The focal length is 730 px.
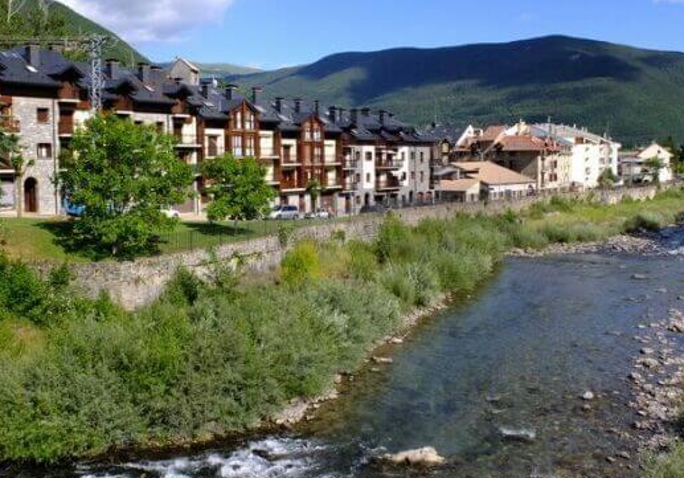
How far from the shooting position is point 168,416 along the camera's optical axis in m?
21.2

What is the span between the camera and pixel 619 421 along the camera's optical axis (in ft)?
76.0

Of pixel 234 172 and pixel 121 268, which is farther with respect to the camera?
pixel 234 172

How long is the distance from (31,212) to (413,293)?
23.3 m

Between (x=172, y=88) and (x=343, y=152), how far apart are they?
2135cm

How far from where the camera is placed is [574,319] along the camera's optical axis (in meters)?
37.8

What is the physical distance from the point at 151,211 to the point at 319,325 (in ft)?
32.6

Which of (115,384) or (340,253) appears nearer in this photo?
(115,384)

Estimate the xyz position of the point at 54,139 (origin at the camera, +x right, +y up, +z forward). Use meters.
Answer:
(-17.54, 6.06, 43.97)

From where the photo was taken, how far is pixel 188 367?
2191 cm

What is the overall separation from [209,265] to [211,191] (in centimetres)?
792

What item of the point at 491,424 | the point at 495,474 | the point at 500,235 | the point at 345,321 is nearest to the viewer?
the point at 495,474

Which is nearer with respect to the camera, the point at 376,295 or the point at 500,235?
the point at 376,295

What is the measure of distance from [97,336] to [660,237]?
66.4 m

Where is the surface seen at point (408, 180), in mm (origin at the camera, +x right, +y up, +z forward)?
(7161, 6314, 79195)

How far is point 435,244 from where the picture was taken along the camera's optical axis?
48.9 metres

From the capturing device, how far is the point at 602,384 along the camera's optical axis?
88.1 ft

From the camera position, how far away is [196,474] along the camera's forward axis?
762 inches

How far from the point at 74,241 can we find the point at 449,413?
730 inches

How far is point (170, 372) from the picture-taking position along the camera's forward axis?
21.7 m

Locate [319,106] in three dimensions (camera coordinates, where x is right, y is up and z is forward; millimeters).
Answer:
(-2238, 13112, 72102)

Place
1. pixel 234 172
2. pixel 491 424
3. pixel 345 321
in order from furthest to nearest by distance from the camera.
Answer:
1. pixel 234 172
2. pixel 345 321
3. pixel 491 424

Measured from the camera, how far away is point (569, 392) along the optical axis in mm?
26062
